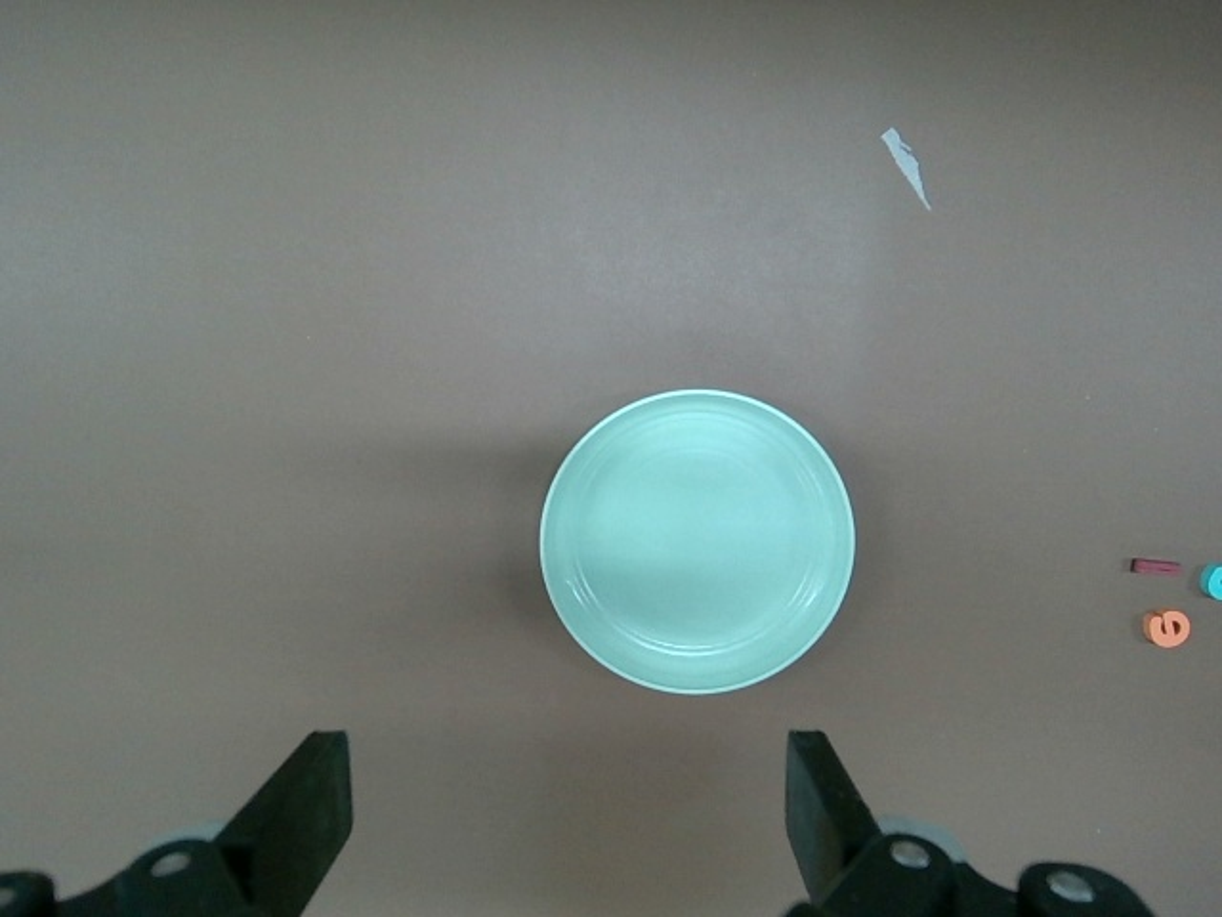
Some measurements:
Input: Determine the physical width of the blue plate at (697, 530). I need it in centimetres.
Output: About 19.7 centimetres
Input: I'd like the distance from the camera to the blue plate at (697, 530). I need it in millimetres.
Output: About 483 millimetres
